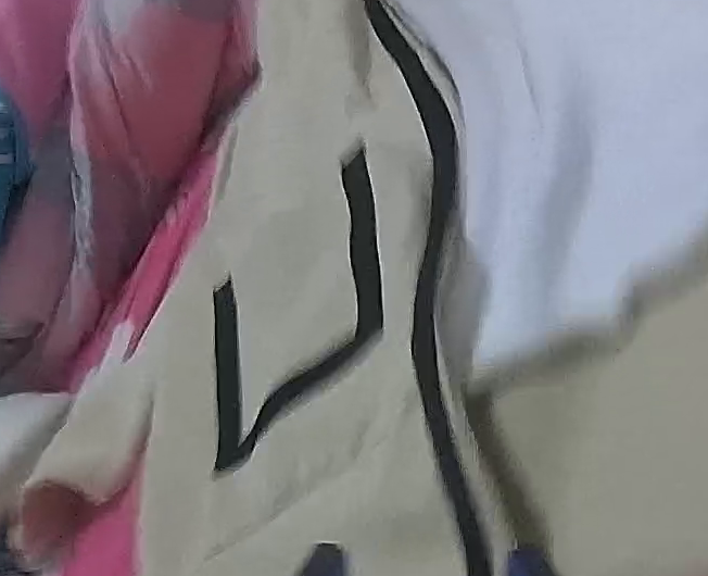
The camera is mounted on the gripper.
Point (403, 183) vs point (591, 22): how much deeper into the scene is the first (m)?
0.088 m
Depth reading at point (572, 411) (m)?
0.192 m
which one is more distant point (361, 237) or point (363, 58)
point (363, 58)
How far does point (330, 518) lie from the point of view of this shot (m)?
0.250 m
